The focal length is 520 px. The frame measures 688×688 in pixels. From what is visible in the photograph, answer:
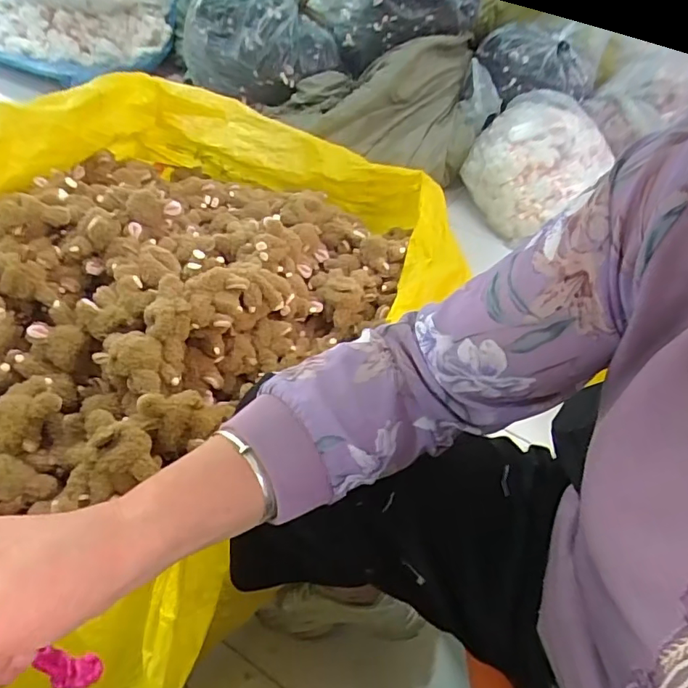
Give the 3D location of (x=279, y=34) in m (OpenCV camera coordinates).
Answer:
(-0.175, -0.833, 1.410)

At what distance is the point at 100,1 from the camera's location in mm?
1749

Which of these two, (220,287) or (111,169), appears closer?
(220,287)

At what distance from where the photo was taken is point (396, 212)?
4.536 feet

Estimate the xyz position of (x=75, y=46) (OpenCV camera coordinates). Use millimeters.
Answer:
(-915, -1014, 1787)

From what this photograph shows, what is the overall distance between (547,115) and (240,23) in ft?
2.790

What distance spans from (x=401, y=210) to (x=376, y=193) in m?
0.081

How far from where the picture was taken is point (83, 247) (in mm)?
903

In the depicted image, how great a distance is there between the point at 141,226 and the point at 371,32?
887mm

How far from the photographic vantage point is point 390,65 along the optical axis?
1.373 m

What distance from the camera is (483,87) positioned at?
1472 mm

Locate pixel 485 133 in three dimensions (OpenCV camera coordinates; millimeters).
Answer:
(392, -584, 1455)

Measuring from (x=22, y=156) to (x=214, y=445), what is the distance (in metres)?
0.981

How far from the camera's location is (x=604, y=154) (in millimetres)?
1345

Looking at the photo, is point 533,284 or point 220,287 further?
point 220,287

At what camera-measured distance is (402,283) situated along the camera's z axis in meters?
1.054

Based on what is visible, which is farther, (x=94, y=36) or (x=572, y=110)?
(x=94, y=36)

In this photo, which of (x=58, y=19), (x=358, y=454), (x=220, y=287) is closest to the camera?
(x=358, y=454)

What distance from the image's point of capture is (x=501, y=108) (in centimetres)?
148.4

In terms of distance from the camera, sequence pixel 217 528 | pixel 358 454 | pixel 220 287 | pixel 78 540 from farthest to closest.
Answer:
pixel 220 287, pixel 358 454, pixel 217 528, pixel 78 540

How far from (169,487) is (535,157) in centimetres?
132.9

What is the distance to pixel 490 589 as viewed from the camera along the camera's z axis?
0.443m

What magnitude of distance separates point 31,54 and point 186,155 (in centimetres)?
85.6
